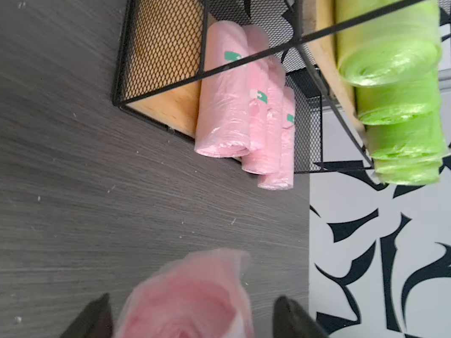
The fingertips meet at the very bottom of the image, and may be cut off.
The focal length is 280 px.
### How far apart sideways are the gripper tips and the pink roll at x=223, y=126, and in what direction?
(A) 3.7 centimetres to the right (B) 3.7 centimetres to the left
(A)

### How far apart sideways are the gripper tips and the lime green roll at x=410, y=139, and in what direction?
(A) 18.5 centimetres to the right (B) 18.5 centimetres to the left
(A)

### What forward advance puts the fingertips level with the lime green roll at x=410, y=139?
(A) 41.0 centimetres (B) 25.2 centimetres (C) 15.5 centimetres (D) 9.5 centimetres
(C)

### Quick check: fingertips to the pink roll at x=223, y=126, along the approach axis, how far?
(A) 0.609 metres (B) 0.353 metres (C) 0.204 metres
(C)

